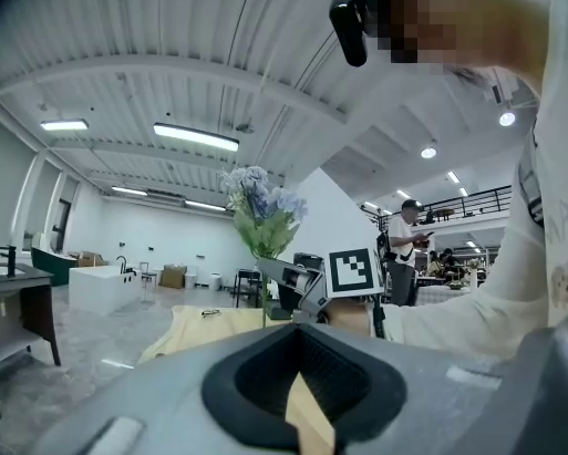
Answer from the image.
The photo places the surface at 231,316 at a depth of ninety-four centimetres.
Of the two, the surface at 363,178 and the surface at 404,299, the one nearest the camera is the surface at 404,299.
In camera coordinates, the surface at 162,308 has a depth of two hundred sixty-five centimetres.
From the surface at 231,316 to the surface at 404,299 it is one hundred eighty-four centimetres.
The estimated distance from the surface at 363,178 to the surface at 162,308 is nine hundred seventy-five centimetres.
Out of the surface at 157,286 and the surface at 150,332, closest to the camera is the surface at 150,332.
